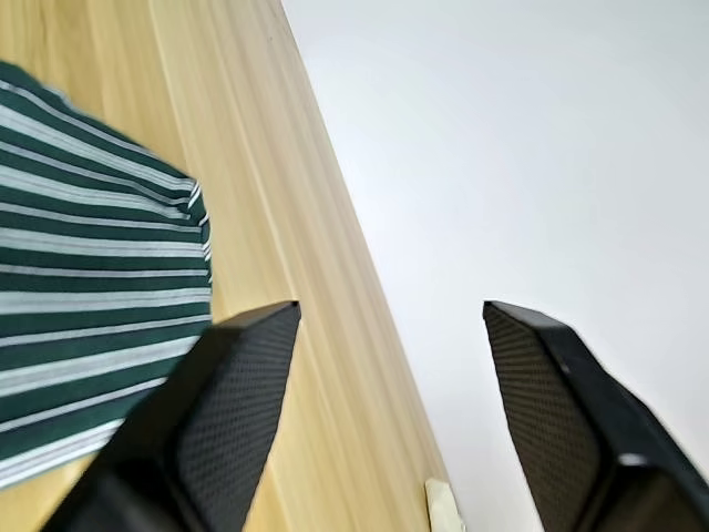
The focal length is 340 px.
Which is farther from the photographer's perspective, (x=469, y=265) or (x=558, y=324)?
(x=469, y=265)

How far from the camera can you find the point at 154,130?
0.926 ft

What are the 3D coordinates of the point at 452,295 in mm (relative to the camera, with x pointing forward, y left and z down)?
(681, -184, 22)

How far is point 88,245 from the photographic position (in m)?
0.199

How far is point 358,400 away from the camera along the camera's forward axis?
456 mm

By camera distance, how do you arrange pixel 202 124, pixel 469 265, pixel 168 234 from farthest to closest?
pixel 469 265, pixel 202 124, pixel 168 234

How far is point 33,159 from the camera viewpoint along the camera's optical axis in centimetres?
18.6

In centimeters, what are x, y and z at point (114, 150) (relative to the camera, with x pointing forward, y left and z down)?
(23.2, 17.0, -9.2)

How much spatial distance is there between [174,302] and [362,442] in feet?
0.984

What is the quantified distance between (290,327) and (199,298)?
0.192m

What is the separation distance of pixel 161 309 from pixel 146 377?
0.046 meters

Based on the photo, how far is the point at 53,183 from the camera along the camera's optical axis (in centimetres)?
19.2

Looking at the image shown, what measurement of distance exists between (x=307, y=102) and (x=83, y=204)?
580mm

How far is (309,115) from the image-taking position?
67.0 centimetres

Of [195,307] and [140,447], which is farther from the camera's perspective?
[195,307]

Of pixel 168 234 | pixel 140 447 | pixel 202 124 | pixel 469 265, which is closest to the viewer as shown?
pixel 140 447

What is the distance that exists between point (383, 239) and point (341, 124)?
0.258 m

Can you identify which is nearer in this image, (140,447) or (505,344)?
(140,447)

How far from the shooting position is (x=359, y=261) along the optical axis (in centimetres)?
66.8

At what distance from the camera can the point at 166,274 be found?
9.32 inches

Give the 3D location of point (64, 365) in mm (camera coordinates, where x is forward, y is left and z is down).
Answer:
(169, 150, 41)

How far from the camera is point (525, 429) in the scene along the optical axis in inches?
2.89

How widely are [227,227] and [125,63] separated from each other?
0.151m
